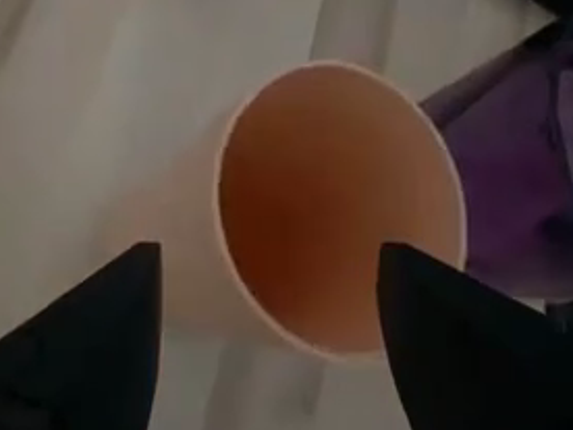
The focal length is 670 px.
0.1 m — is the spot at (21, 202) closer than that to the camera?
Nope.
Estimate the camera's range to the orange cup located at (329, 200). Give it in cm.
21.8
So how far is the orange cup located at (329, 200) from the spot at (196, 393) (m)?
0.108
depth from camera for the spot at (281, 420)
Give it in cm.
29.6
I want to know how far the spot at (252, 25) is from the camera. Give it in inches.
12.4
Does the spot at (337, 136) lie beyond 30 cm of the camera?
Nope.
